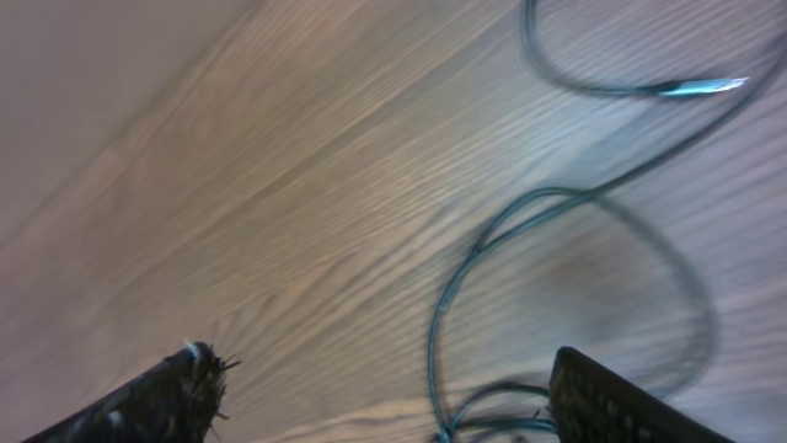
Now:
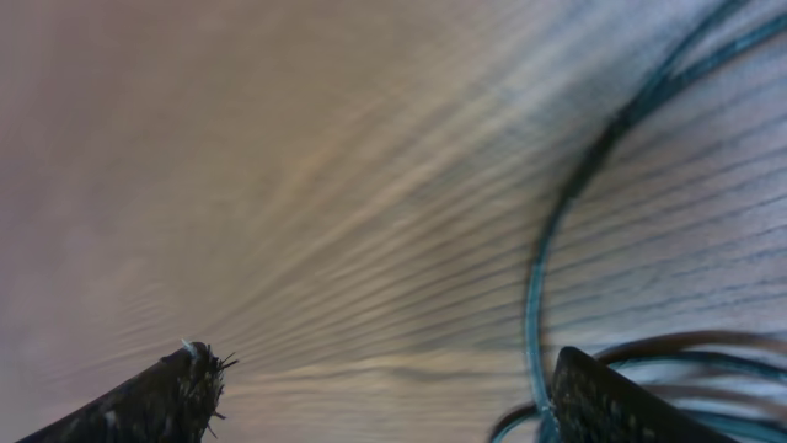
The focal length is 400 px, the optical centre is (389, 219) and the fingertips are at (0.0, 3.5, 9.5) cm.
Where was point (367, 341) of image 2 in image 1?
[338, 402]
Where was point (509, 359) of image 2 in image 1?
[422, 405]
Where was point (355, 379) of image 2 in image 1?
[332, 431]
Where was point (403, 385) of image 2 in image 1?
[363, 431]
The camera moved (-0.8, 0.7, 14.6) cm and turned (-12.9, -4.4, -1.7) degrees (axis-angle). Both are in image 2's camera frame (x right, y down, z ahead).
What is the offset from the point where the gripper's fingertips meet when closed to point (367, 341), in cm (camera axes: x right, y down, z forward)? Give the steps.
In image 1: (338, 402)
Lens distortion: small
Corrected for the turn = (338, 402) rotated by (12.9, 4.4, 1.7) degrees = (368, 300)
Shift in y = 300 - 341 = -41 px
Pixels from centre = 300 - 219 = 81 px
Depth = (focal length · move down - pixels from centre · move ahead) / shift = (400 · 0.7 - 81 · 14.6) / (-41) = (280 - 1182.6) / (-41) = -902.6 / (-41) = 22.0 cm
Right of the camera = (x - centre x) · depth / focal length = (367 - 389) · 22.0 / 400 = -1.2 cm
Down from the camera = (y - centre y) · depth / focal length = (341 - 219) · 22.0 / 400 = 6.7 cm
From the fingertips = (right, down, depth) - fingertips = (-1.2, 6.7, 22.0) - (0.0, 3.5, 9.5) = (-1.2, 3.2, 12.5) cm
Between the fingers? no
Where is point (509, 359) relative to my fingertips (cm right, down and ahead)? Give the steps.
In image 1: (422, 405)
Lens distortion: small
Corrected for the turn = (422, 405) rotated by (12.9, 4.4, 1.7) degrees = (446, 307)
Shift in x = 446 - 509 = -63 px
Pixels from centre = 446 - 389 = 57 px
Depth = (focal length · move right - pixels from centre · move ahead) / shift = (400 · (-0.8) - 57 · 14.6) / (-63) = (-320 - 832.2) / (-63) = -1152.2 / (-63) = 18.3 cm
Right of the camera = (x - centre x) · depth / focal length = (509 - 389) · 18.3 / 400 = 5.5 cm
Down from the camera = (y - centre y) · depth / focal length = (359 - 219) · 18.3 / 400 = 6.4 cm
From the fingertips = (right, down, depth) - fingertips = (5.5, 6.4, 18.3) - (0.0, 3.5, 9.5) = (5.5, 2.9, 8.8) cm
Between the fingers? no
